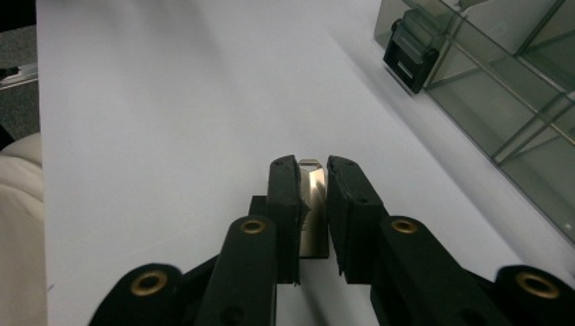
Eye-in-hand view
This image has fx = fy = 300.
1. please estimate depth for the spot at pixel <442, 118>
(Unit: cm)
The scene depth at the spot at pixel <442, 118> is 14.0 cm.
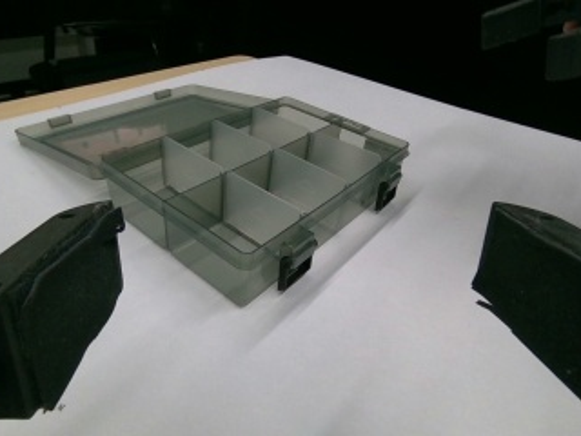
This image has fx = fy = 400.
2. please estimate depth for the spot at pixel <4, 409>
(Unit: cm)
The scene depth at the spot at pixel <4, 409> is 6.0 cm.
